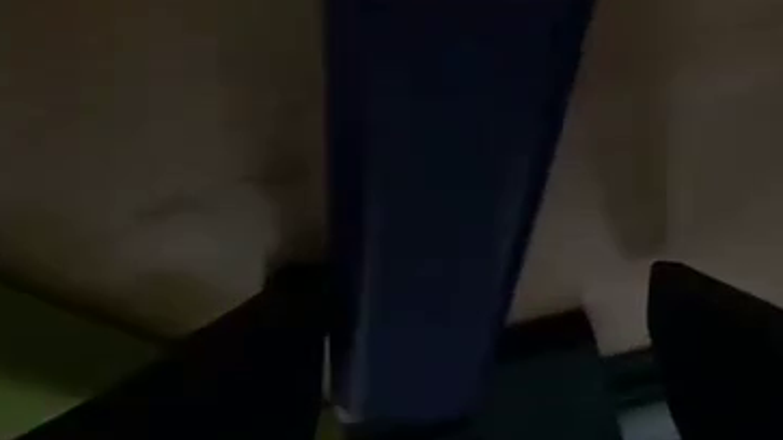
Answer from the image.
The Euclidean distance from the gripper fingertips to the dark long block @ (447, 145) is 4cm.
